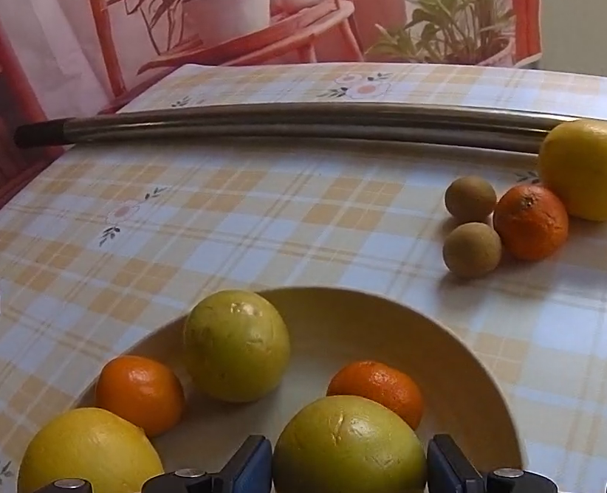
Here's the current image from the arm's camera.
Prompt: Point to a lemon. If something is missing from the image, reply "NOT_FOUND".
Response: (x=90, y=456)

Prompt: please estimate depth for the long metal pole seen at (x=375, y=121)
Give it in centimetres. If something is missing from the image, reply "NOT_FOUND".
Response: 38

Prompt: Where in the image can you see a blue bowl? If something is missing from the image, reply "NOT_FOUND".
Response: NOT_FOUND

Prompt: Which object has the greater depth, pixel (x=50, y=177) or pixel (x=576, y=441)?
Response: pixel (x=50, y=177)

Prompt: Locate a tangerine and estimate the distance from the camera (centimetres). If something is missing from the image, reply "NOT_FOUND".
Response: (x=529, y=221), 25 cm

